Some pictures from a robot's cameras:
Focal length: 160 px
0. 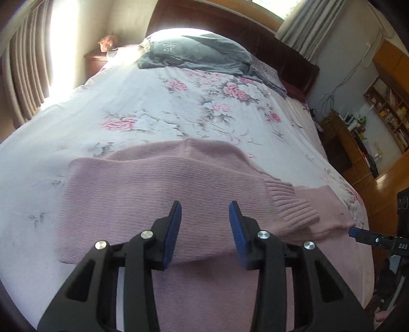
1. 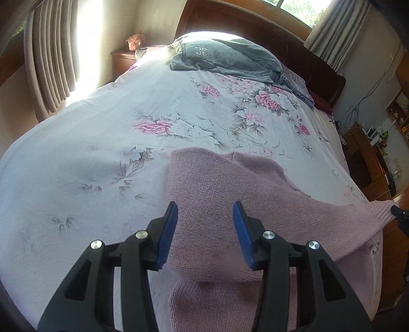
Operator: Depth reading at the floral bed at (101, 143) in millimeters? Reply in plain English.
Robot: Looks like 250 millimeters.
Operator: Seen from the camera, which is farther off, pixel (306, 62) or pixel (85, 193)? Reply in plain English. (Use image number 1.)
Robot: Pixel (306, 62) is further.
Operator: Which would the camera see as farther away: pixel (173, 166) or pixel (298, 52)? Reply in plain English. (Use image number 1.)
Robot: Pixel (298, 52), it's more distant.
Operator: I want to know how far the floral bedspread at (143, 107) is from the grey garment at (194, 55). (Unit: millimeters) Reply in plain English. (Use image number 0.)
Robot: Just about 580 millimeters.
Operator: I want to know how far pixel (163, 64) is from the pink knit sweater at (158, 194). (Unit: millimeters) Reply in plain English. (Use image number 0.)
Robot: My estimate is 783 millimeters.
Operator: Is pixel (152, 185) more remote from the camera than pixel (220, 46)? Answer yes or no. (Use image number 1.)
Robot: no
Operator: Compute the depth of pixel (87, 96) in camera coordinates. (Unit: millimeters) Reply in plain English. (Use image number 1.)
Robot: 371 millimeters, roughly.
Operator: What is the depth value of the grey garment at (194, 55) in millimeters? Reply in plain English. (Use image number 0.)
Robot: About 756 millimeters.
